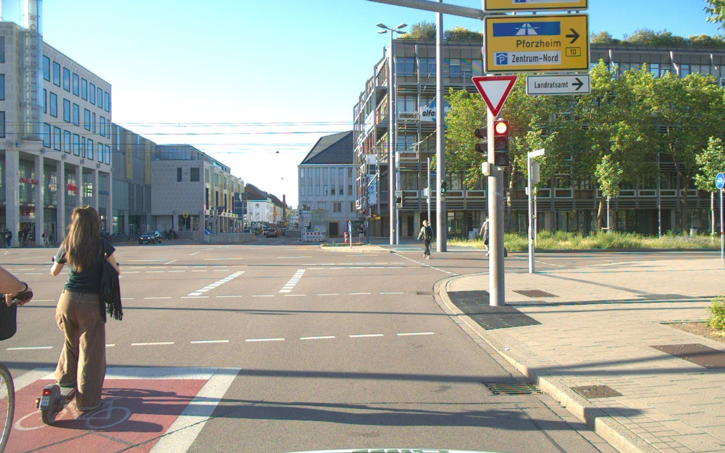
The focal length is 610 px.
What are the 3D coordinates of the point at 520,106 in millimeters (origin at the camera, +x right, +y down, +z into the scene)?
(15005, -10935, 60044)

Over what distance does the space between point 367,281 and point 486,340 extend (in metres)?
7.93

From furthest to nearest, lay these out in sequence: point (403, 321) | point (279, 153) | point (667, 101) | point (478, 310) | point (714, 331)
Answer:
point (667, 101), point (279, 153), point (478, 310), point (403, 321), point (714, 331)

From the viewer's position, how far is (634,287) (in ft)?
44.4

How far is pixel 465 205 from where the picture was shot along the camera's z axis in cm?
6657

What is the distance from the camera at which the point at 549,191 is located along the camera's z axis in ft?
222

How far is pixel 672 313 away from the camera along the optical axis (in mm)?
9497

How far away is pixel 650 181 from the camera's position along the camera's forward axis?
232 feet

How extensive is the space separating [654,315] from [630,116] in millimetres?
53830

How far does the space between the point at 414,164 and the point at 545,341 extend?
59.6 m

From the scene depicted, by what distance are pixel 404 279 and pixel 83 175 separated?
2760 inches

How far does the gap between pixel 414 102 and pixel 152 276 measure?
174 feet

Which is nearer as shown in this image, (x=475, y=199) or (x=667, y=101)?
(x=667, y=101)

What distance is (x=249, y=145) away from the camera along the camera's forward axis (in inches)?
1323

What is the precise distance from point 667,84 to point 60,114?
64913mm

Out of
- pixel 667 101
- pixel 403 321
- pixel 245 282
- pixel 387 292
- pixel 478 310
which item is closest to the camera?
pixel 403 321

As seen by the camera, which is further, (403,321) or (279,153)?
(279,153)

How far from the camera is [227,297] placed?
41.0 feet

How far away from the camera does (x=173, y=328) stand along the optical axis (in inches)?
347

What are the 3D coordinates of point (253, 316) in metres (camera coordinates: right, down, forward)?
(-1.85, 1.45, 9.85)

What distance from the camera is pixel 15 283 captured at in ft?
9.94

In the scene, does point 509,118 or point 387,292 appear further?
point 509,118

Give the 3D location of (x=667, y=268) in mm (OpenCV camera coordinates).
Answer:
(9217, 1349, 18774)
